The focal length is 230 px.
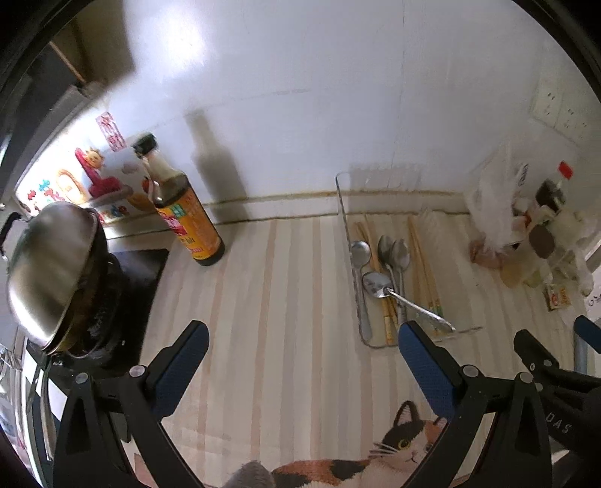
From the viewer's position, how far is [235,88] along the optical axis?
0.732 feet

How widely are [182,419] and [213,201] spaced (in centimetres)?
36.7

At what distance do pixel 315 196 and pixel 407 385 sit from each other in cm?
31.8

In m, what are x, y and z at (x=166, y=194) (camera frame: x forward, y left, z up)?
(0.248, 0.175, 0.078)

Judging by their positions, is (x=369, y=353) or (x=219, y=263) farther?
(x=219, y=263)

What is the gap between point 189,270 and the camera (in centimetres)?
37.1

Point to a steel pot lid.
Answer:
(49, 270)

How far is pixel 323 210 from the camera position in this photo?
1.285 ft

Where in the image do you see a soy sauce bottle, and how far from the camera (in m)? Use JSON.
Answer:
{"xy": [188, 218], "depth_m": 0.282}

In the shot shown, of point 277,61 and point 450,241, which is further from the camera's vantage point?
point 450,241

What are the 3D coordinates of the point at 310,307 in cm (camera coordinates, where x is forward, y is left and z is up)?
(31.3, -1.0, -7.1)

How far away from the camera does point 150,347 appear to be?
0.293 m

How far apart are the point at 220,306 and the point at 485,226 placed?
1.433 ft

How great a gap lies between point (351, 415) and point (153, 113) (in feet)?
1.592

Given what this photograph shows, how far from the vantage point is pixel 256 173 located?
13.49 inches

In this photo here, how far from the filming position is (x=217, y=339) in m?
0.298

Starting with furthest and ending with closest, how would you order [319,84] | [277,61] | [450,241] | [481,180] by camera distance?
[450,241]
[481,180]
[319,84]
[277,61]

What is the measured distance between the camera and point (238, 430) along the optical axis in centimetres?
22.3

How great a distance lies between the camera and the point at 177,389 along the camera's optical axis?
0.073 meters
